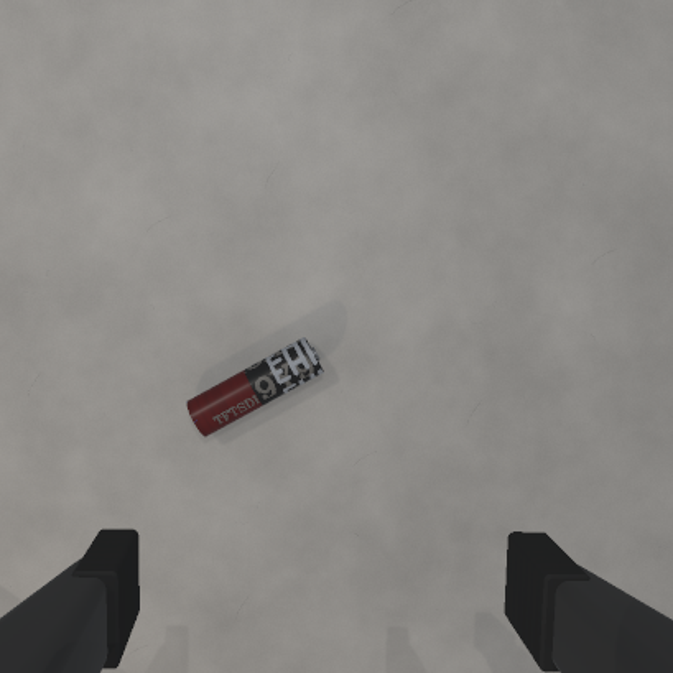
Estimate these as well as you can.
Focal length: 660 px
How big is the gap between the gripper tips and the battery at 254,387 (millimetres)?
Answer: 204 mm
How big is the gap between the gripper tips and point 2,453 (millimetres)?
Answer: 273 mm
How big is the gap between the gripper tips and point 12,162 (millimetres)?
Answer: 285 mm
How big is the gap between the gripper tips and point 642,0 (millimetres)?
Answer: 347 mm
